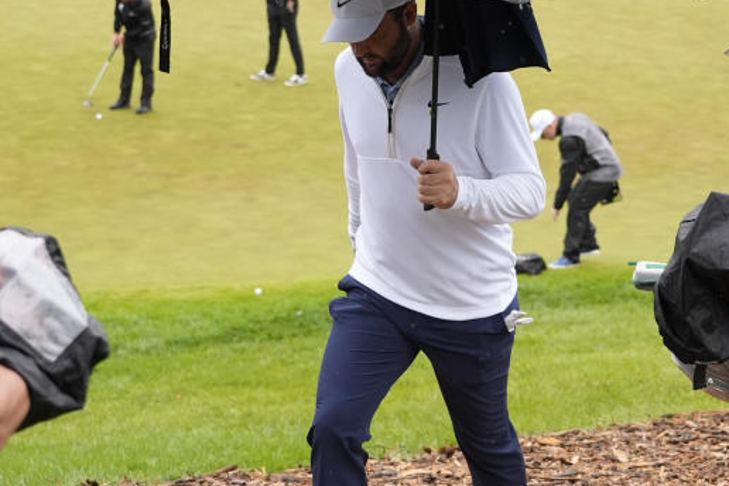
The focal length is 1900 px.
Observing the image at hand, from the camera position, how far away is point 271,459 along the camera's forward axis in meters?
7.21

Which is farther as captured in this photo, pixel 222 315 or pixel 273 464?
pixel 222 315

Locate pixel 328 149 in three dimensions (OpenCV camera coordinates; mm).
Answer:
(-336, -874, 17639)

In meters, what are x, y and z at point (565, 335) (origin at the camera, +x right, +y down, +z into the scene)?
(1.13, 0.52, 10.77)

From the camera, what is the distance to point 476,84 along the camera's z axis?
5.04 meters

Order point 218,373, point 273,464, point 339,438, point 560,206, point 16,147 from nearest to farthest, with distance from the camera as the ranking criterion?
point 339,438 < point 273,464 < point 218,373 < point 560,206 < point 16,147

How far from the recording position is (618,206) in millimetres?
15547

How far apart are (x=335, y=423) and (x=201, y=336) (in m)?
6.28

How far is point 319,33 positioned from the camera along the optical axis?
2294 centimetres

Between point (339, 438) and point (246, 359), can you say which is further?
point (246, 359)

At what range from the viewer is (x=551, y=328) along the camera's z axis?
1111cm

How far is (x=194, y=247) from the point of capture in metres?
14.2

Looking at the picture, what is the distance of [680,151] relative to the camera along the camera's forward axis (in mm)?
17357

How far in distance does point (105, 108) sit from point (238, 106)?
1.36 meters

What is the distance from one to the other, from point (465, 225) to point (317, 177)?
11535 mm

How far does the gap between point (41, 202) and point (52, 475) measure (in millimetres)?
8660

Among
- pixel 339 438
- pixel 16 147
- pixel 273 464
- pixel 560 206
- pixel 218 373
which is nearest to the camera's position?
pixel 339 438

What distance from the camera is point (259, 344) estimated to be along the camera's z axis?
1101 cm

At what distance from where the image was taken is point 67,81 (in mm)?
20248

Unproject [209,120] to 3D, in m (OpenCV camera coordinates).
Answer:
(-1.54, -1.21, 18.79)

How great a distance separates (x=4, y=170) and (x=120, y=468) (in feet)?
32.1

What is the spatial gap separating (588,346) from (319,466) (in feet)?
18.4

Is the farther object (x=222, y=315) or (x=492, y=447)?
(x=222, y=315)
